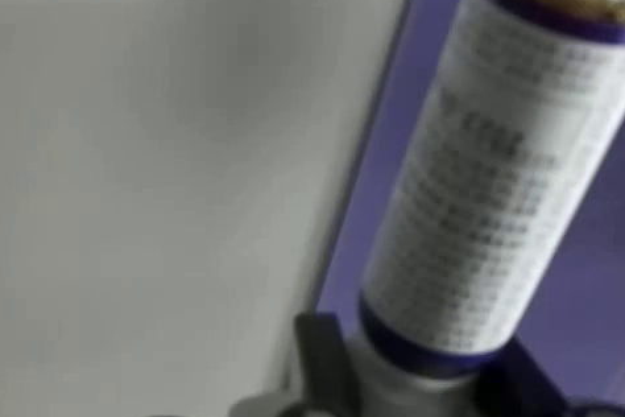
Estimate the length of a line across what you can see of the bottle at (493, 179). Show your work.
Actual size ≈ 2.5 cm
Edge pixels: (409, 143), (574, 215)
Size in the image = √((574 - 409)² + (215 - 143)²) = 180 px
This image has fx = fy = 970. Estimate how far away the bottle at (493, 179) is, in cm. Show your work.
Distance = focal length · actual size / size in the image = 970 · 2.5 / 180 = 13.5 cm
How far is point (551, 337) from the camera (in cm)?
22.9
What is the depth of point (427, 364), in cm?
14.9
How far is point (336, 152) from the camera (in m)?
0.204
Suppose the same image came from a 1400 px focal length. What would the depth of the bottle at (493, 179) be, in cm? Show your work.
Distance = focal length · actual size / size in the image = 1400 · 2.5 / 180 = 19.4 cm
